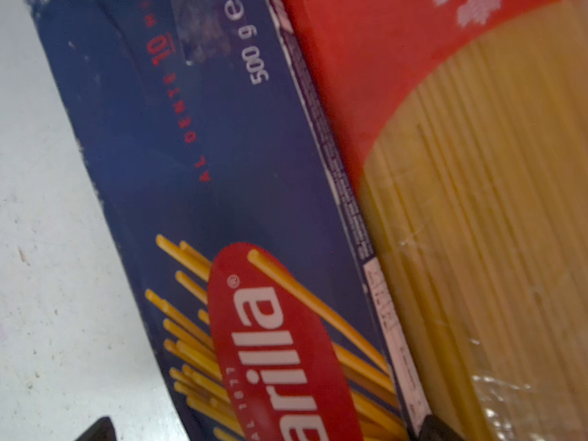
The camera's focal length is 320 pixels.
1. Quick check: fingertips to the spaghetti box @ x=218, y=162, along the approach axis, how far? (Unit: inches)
Approximately 1.2 inches.
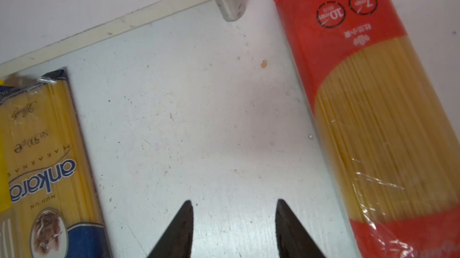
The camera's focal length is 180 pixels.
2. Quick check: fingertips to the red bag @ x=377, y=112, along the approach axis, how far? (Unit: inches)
Approximately 2.1 inches.
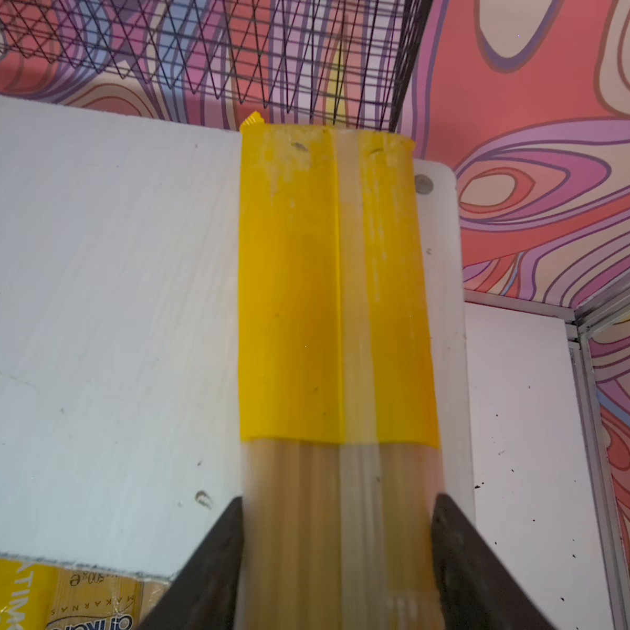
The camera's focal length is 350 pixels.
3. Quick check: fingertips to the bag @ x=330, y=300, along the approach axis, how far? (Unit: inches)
Approximately 2.1 inches.
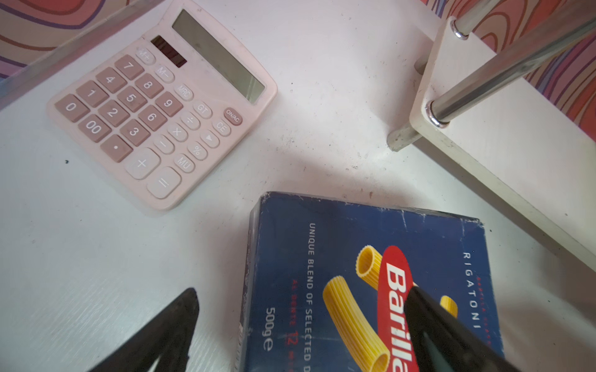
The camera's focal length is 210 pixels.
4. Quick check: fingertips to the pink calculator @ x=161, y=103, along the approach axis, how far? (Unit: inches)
Approximately 4.9 inches.
